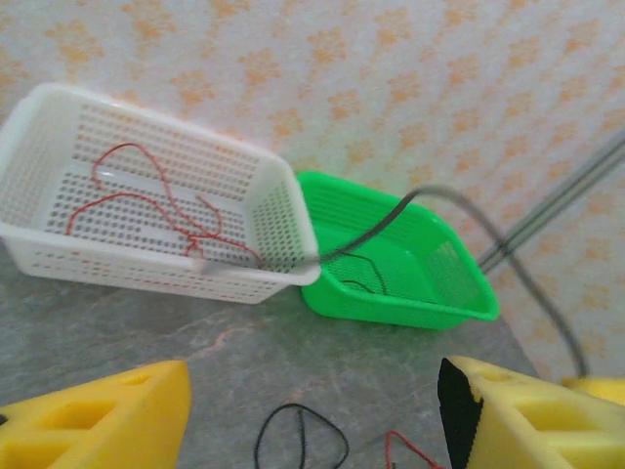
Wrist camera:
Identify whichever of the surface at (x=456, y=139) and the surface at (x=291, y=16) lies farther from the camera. surface at (x=456, y=139)
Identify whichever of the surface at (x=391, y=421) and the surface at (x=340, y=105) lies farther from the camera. surface at (x=340, y=105)
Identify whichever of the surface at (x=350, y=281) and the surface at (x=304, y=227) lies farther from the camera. surface at (x=350, y=281)
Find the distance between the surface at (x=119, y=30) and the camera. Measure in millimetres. 455
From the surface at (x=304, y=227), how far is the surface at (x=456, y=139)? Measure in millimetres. 353
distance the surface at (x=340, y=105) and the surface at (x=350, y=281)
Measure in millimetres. 284
